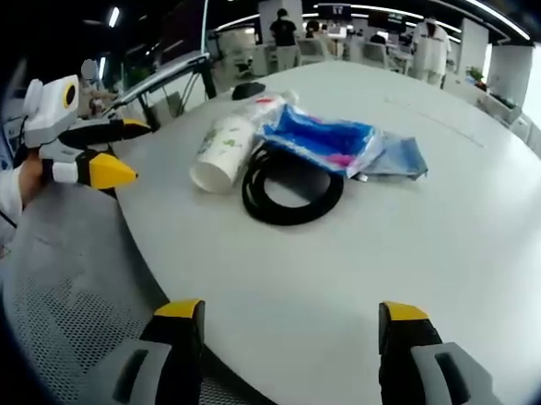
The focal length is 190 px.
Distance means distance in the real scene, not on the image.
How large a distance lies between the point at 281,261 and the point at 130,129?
0.851 feet

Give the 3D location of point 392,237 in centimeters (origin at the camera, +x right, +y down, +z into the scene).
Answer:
(11.2, 3.1, 15.3)

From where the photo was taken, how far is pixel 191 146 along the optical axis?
1.062 ft

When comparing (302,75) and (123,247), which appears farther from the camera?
(302,75)

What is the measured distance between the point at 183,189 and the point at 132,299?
0.516 feet

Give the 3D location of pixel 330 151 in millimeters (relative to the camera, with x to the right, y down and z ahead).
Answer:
(62, -54, 192)

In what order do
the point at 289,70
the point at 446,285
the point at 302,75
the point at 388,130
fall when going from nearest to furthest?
the point at 446,285 < the point at 388,130 < the point at 302,75 < the point at 289,70

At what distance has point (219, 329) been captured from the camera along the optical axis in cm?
12.6

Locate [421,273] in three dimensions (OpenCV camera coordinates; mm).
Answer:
(130, 61, 123)

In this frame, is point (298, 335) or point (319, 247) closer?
point (298, 335)

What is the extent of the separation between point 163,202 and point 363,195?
24.8 cm

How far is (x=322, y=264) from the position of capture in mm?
151

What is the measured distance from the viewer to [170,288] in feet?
0.510

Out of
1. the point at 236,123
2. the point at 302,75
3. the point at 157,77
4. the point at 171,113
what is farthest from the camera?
the point at 171,113

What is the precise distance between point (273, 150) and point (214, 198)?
90 mm

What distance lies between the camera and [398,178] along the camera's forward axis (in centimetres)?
20.0

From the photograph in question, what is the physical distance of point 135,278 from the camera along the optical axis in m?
0.178

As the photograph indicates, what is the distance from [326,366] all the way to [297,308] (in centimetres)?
5.2

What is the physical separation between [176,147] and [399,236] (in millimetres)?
382

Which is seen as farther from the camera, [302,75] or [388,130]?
[302,75]

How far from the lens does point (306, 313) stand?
0.127 m

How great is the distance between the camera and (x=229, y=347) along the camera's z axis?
11.6 cm

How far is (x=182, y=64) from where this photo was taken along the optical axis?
36.5cm
